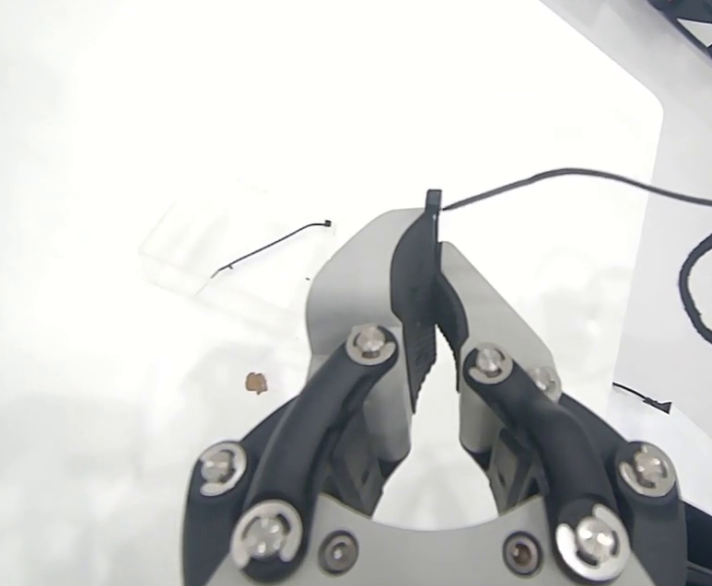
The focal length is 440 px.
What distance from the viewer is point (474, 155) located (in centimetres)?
38.7

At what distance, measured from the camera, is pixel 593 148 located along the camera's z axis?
439mm

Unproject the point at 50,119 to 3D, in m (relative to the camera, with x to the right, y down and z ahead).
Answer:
(-0.196, -0.111, 0.296)

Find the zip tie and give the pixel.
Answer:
[570,172]

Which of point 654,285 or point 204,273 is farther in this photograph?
point 654,285

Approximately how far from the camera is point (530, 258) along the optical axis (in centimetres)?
36.7

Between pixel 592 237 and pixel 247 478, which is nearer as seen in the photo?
pixel 247 478

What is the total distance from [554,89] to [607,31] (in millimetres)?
1779

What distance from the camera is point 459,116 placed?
15.62 inches

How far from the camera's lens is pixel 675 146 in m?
1.572

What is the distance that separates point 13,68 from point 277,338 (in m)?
0.249

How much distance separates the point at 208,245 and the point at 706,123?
2.305 meters

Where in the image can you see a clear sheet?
(186, 263)

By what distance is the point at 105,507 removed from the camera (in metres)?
0.246

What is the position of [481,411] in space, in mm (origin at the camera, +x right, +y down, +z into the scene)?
(24, 23, 84)

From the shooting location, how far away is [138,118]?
31.2 centimetres

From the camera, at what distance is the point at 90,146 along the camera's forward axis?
29.8 cm

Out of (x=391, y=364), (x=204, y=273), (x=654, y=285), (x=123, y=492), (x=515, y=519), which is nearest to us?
(x=515, y=519)

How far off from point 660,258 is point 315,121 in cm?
147.1
